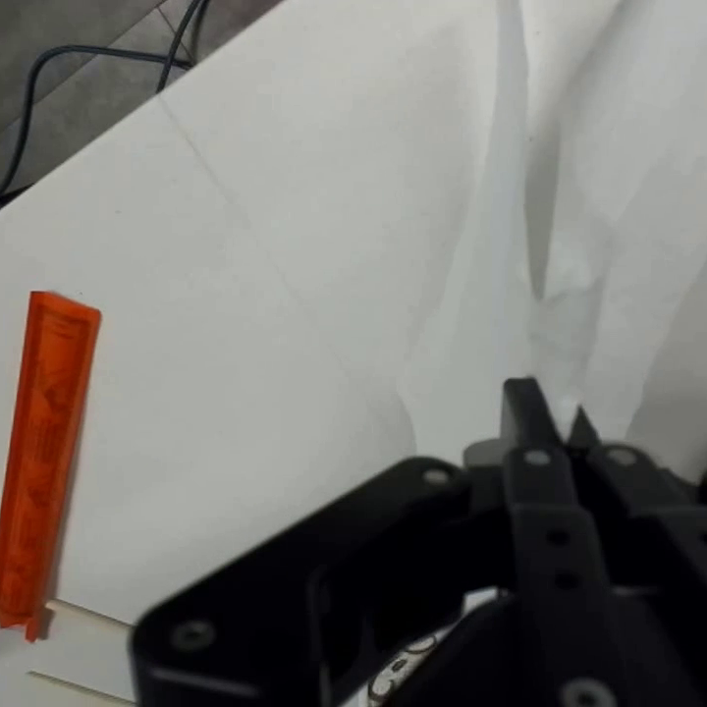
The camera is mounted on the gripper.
The physical width of the orange strip comes out to 3.1 centimeters.
The orange strip appears at a camera distance of 33.9 centimeters.
